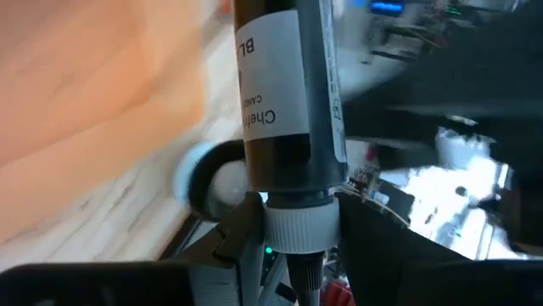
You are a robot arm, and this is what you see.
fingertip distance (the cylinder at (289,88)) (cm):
4.6
